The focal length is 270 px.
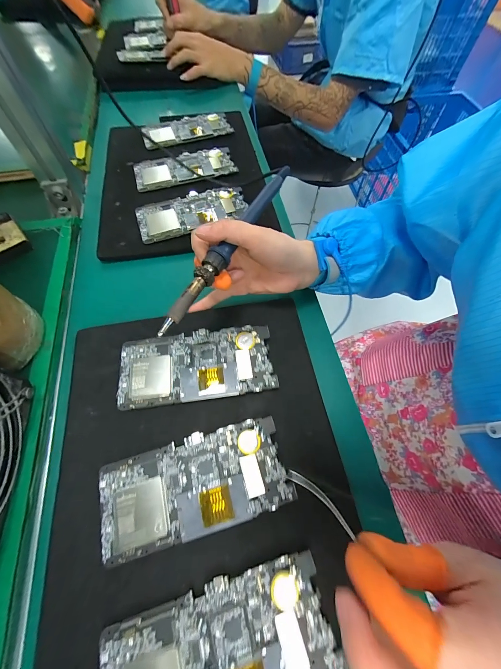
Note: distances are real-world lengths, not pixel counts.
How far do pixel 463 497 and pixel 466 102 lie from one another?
175.7cm

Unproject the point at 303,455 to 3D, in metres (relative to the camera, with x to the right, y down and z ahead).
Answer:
(0.049, 0.111, 0.248)

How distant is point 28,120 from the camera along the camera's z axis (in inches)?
12.35

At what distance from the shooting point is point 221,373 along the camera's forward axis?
0.888 ft

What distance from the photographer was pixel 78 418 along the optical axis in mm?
254

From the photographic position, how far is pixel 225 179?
0.406 m

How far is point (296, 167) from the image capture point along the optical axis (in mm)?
871

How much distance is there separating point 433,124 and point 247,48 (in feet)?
3.582

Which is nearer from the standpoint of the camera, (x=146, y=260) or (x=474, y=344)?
(x=474, y=344)

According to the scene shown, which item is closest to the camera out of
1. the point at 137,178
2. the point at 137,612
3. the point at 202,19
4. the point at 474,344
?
the point at 137,612

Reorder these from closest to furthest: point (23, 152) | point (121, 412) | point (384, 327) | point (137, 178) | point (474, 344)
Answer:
1. point (474, 344)
2. point (121, 412)
3. point (23, 152)
4. point (137, 178)
5. point (384, 327)

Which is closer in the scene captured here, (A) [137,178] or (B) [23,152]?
(B) [23,152]

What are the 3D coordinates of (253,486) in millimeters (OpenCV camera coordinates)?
(3, 126, 224)

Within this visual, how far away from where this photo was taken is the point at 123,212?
0.384 metres

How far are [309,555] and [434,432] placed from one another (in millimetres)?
190

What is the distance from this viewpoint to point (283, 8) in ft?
2.124

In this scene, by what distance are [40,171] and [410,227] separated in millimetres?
464

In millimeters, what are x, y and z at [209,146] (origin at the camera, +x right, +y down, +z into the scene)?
(-69, -312, 446)

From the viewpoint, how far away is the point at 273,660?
0.582 feet

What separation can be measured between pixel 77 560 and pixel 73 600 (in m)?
0.023

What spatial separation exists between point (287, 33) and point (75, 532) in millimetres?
1119

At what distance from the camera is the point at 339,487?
23.0 cm

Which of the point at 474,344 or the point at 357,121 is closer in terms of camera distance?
the point at 474,344
